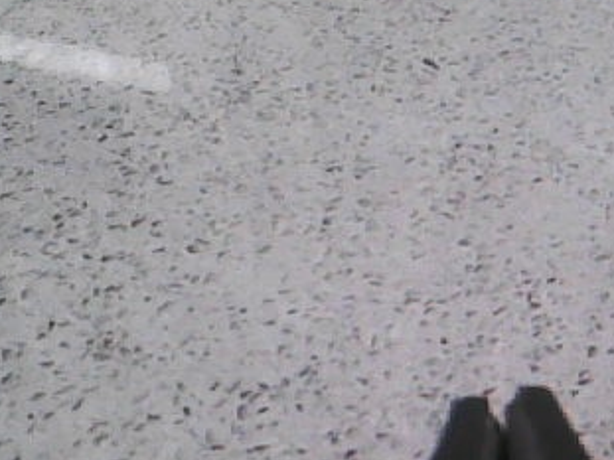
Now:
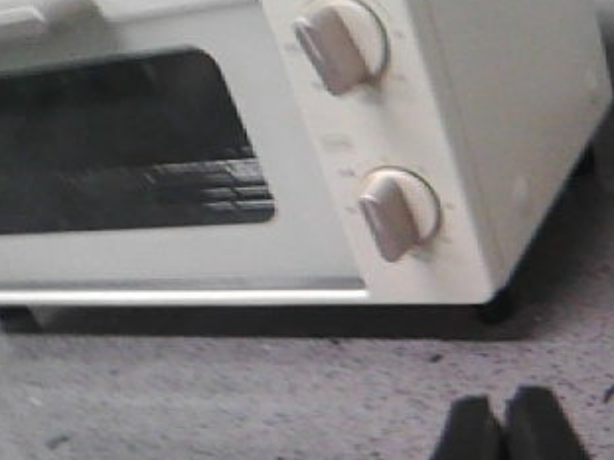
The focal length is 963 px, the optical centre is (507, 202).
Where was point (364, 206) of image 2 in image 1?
out of view
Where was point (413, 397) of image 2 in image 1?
out of view
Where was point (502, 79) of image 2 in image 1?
out of view
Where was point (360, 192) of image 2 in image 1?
out of view
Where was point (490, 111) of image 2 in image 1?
out of view
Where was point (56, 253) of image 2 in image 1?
out of view
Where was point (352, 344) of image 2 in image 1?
out of view
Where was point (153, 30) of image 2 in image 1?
out of view
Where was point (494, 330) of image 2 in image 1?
out of view
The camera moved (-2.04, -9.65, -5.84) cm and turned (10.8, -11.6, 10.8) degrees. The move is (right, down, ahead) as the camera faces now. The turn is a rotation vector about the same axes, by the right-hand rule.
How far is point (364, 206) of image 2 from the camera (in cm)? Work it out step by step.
In image 1: out of view, so can't triangulate
Depth ~ 39.9 cm
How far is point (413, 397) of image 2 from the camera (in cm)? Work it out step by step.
In image 1: out of view, so can't triangulate
Depth ~ 41.8 cm
